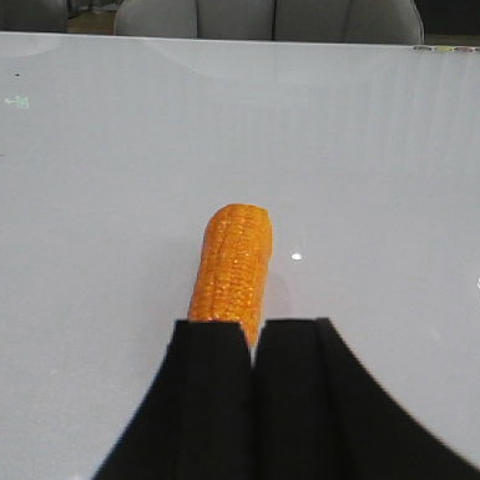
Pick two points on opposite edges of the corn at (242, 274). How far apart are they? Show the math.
True span ≈ 4.1 cm
Endpoints: (200, 266), (267, 280)
Span in the image = √((267 − 200)² + (280 − 266)²) = 68 px
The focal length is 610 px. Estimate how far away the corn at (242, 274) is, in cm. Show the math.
Distance from the camera = focal length × true span ÷ span in the image = 610 × 4.1 ÷ 68 = 36.8 cm
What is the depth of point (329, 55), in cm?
82.6
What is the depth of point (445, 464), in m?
0.077
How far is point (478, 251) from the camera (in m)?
0.437
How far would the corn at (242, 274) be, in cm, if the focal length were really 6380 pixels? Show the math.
Distance from the camera = focal length × true span ÷ span in the image = 6380 × 4.1 ÷ 68 = 384.7 cm
